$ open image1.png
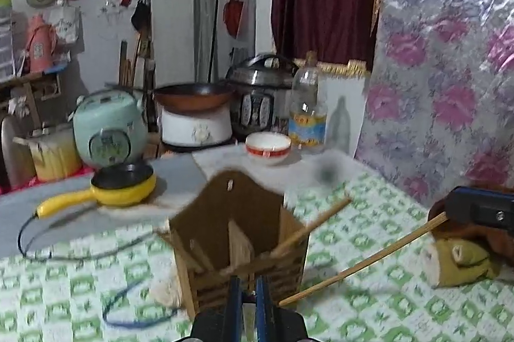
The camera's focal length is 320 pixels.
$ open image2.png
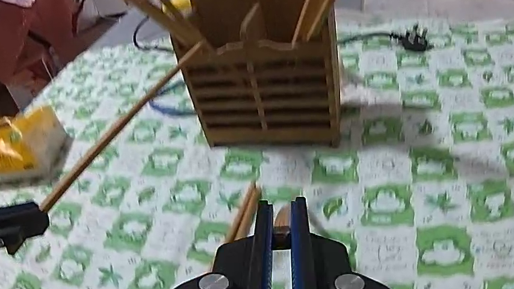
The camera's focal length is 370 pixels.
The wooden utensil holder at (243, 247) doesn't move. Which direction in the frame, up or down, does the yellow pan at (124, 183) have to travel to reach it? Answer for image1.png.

down

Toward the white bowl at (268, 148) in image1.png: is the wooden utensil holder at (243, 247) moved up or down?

up

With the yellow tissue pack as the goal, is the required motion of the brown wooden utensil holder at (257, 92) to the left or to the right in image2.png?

left

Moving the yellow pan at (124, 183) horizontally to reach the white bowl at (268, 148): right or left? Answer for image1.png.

right

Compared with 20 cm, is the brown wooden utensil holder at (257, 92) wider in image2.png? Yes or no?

no

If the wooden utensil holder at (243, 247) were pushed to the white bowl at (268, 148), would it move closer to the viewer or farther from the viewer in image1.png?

farther

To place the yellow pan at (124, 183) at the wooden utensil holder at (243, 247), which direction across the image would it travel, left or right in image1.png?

right

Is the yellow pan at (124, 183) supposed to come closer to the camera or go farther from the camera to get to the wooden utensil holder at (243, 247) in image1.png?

closer

